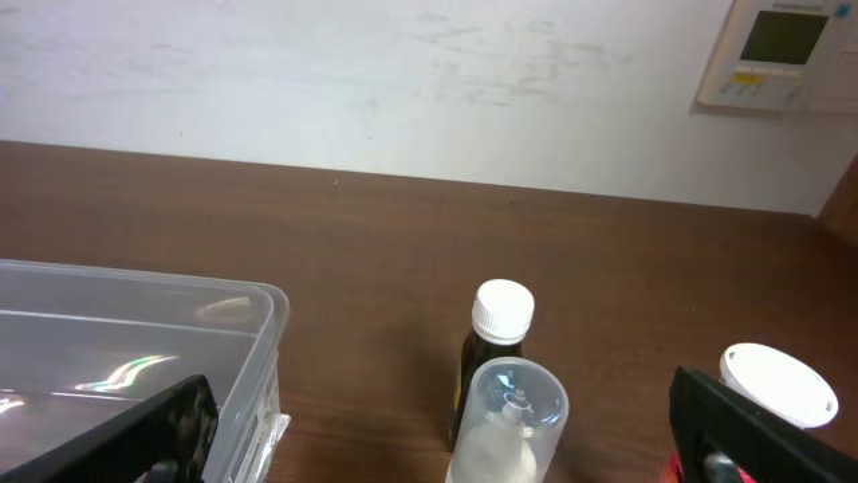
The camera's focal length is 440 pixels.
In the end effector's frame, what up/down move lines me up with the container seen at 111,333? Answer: down by 8.1 centimetres
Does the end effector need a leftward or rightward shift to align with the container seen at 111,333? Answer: left
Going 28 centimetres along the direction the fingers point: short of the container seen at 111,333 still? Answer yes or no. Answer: no
